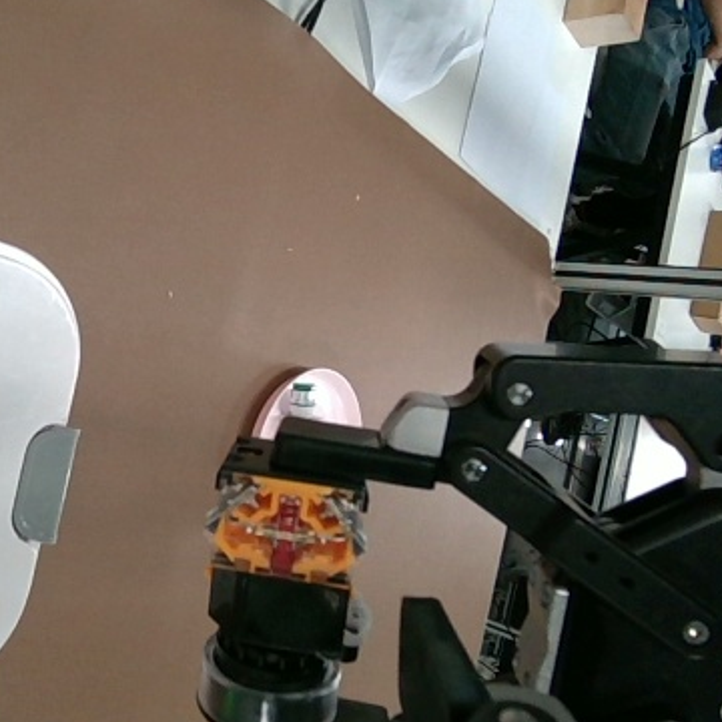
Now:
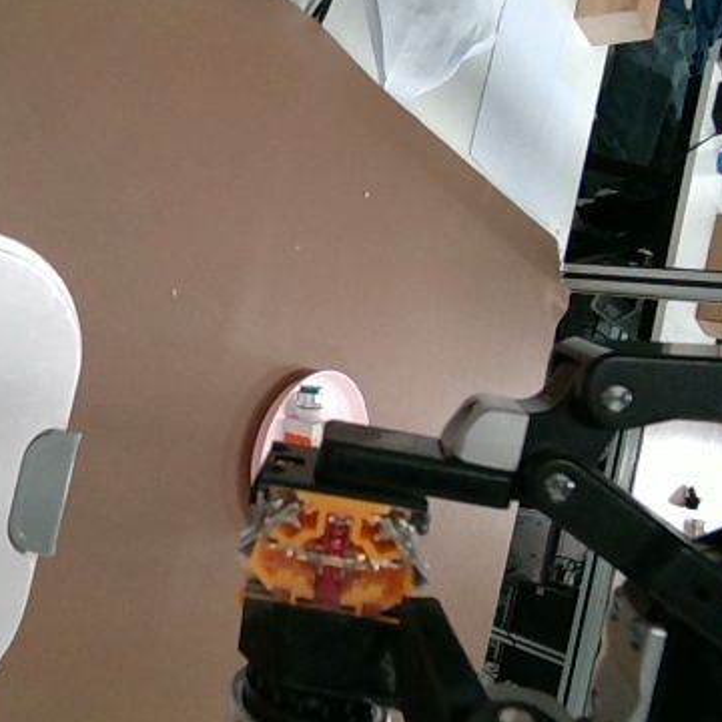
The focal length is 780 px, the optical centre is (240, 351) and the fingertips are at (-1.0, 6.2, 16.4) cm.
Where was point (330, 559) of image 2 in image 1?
[283, 534]
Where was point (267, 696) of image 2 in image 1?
[233, 653]
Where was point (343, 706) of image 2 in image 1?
[298, 660]
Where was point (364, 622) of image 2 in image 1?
[313, 588]
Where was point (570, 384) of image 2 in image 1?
[484, 382]
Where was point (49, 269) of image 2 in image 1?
[49, 274]
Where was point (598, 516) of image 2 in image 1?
[505, 494]
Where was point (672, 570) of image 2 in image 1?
[567, 538]
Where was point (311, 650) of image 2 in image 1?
[270, 613]
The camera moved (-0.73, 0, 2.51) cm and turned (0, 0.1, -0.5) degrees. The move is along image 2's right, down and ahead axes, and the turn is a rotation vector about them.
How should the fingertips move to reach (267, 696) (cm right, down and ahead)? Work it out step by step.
Match in image 1: (233, 653)
Lens distortion: small
Corrected for the turn = (233, 653) rotated by (0, -0.1, 0.5) degrees = (229, 653)
Shift in y = 653 - 696 = -43 px
Pixels from centre = 653 - 351 = 302 px
Depth = (focal length · move down - pixels from centre · move ahead) / shift = (780 · 0 - 302 · 2.51) / (-43) = (0 - 758.02) / (-43) = -758.02 / (-43) = 17.6 cm
Right of the camera = (x - centre x) · depth / focal length = (267 - 240) · 17.6 / 780 = 0.6 cm
Down from the camera = (y - centre y) · depth / focal length = (696 - 351) · 17.6 / 780 = 7.8 cm
Offset = (right, down, depth) - fingertips = (0.6, 7.8, 17.6) - (-1.0, 6.2, 16.4) = (1.6, 1.6, 1.2) cm
Would closing now pinch that exact spot? maybe
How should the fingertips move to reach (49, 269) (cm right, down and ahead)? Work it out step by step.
Match in image 1: (49, 274)
Lens distortion: small
Corrected for the turn = (49, 274) rotated by (0, -0.1, 0.5) degrees = (48, 272)
Shift in y = 272 - 269 = 3 px, too small to triangulate
Depth by eye ≈ 37.9 cm
Right of the camera = (x - centre x) · depth / focal length = (49 - 240) · 37.9 / 780 = -9.3 cm
Down from the camera = (y - centre y) · depth / focal length = (269 - 351) · 37.9 / 780 = -4.0 cm
Offset = (right, down, depth) - fingertips = (-9.3, -4.0, 37.9) - (-1.0, 6.2, 16.4) = (-8.3, -10.2, 21.5) cm
Would closing now pinch that exact spot? no
